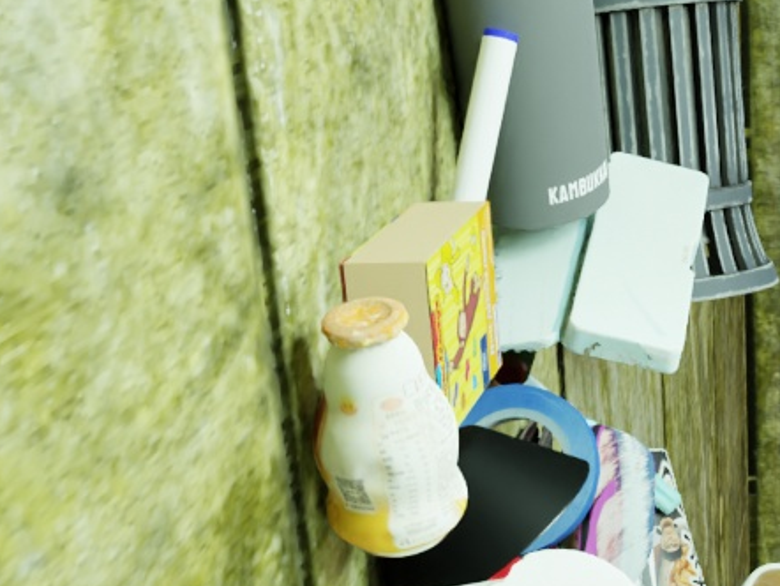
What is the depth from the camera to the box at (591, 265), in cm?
95.7
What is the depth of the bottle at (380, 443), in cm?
69.3
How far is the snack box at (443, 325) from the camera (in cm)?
79.9
